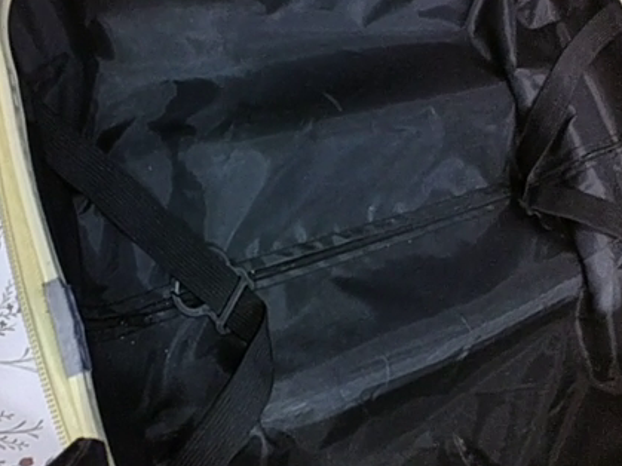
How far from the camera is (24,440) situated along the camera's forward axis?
0.736ft

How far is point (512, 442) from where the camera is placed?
0.281 meters

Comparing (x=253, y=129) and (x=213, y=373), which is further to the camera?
(x=253, y=129)

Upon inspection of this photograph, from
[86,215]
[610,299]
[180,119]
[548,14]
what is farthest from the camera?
[548,14]

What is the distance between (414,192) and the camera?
1.005ft

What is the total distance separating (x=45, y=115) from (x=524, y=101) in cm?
30.4

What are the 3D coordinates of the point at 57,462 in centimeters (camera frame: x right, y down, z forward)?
(-4.5, 4.2, 7.8)

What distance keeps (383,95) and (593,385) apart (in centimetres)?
25.1

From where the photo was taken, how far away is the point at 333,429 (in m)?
0.258

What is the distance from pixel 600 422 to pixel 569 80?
24.3 cm

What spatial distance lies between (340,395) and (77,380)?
155 mm

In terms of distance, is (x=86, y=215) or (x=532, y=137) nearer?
(x=86, y=215)

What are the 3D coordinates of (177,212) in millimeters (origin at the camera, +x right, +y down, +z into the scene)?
(-70, -10, 258)

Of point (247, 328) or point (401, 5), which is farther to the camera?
point (401, 5)

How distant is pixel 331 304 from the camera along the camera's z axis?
27.6 cm

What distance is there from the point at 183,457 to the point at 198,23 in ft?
0.785

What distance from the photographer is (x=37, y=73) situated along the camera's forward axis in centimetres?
19.9

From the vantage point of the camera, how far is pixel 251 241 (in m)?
0.272

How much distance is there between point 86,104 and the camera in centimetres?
24.8

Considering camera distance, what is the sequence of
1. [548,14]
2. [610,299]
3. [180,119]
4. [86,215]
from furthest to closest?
[548,14], [610,299], [180,119], [86,215]

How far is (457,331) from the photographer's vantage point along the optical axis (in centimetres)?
29.1

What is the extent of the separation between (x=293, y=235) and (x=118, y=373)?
119 mm

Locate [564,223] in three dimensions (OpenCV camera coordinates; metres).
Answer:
(0.177, -0.005, 0.323)
